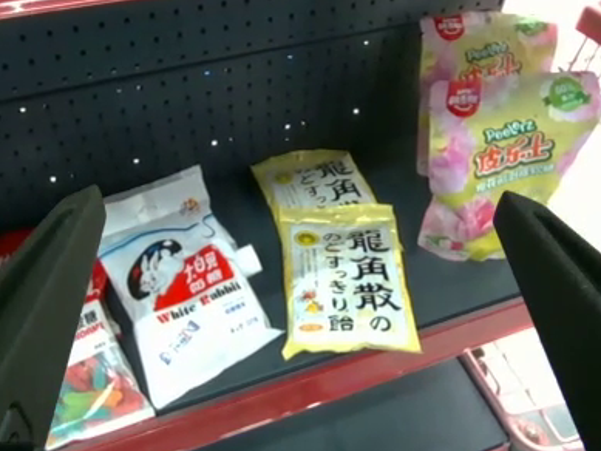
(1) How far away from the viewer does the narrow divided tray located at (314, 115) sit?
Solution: The camera can't see the narrow divided tray from here.
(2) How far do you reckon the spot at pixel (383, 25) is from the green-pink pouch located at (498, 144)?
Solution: 8.0 in
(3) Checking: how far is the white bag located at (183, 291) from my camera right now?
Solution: 19.3 in
